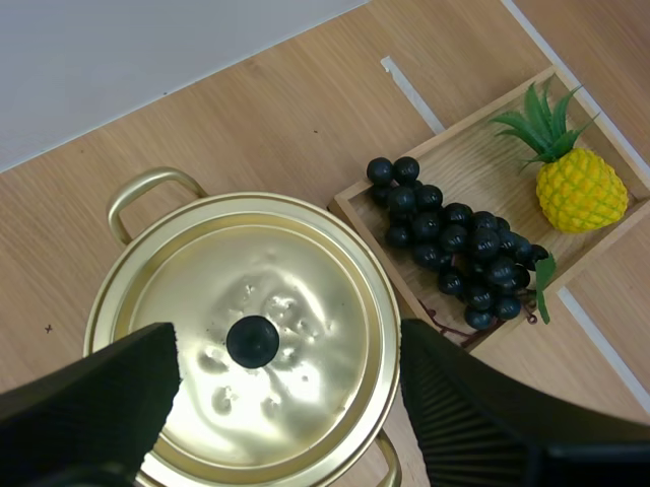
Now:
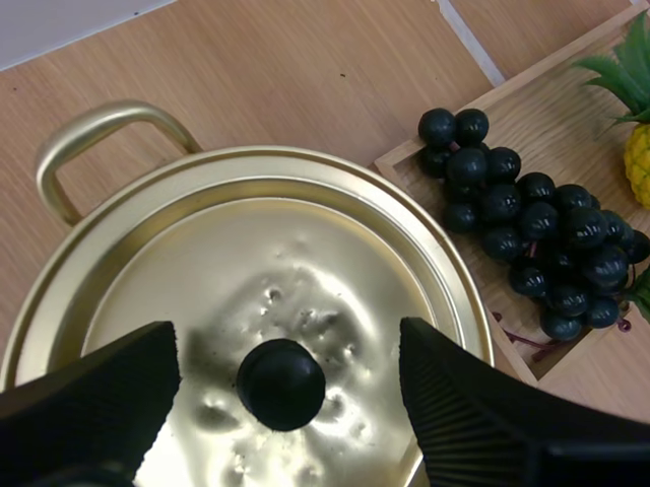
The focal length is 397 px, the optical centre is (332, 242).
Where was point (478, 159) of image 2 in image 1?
[408, 194]
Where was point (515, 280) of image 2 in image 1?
[440, 283]
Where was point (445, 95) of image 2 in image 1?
[395, 143]
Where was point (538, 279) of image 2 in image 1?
[456, 282]
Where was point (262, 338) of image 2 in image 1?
[243, 315]
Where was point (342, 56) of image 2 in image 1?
[315, 117]
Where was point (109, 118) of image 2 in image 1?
[149, 180]
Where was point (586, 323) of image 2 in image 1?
[498, 316]
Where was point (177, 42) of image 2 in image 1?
[193, 112]
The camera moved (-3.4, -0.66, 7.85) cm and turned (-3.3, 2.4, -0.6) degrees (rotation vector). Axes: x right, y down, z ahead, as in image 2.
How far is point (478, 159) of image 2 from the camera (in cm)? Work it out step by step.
Same point in image 1: (408, 194)
Lens distortion: small
Without the rotation = (408, 194) rotated by (3.3, -2.4, 0.6) degrees = (392, 172)
Shift in x = 392 - 478 = -86 px
Pixels from centre = 392 - 332 = 60 px
Depth = (focal length * move right - pixels from centre * move ahead) / shift = (397 * (-3.4) - 60 * 7.85) / (-86) = (-1349.8 - 471) / (-86) = -1820.8 / (-86) = 21.2 cm
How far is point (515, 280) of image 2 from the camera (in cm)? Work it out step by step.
Same point in image 1: (440, 283)
Lens distortion: small
Without the rotation = (440, 283) rotated by (3.3, -2.4, 0.6) degrees = (422, 261)
Shift in x = 422 - 515 = -93 px
Pixels from centre = 422 - 332 = 90 px
Depth = (focal length * move right - pixels from centre * move ahead) / shift = (397 * (-3.4) - 90 * 7.85) / (-93) = (-1349.8 - 706.5) / (-93) = -2056.3 / (-93) = 22.1 cm
